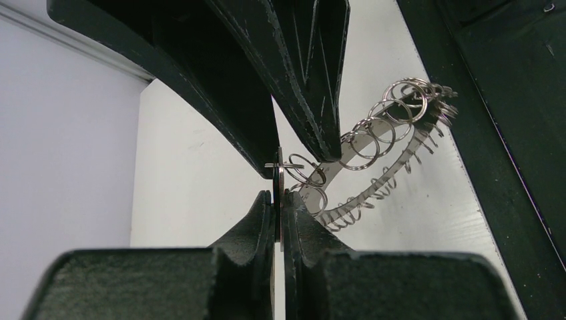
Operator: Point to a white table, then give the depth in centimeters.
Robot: [193, 200], 56 cm
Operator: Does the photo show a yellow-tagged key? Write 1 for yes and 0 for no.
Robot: 0
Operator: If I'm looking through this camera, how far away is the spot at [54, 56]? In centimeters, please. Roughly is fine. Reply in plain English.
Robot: The spot at [54, 56] lies at roughly 68 cm from the camera.
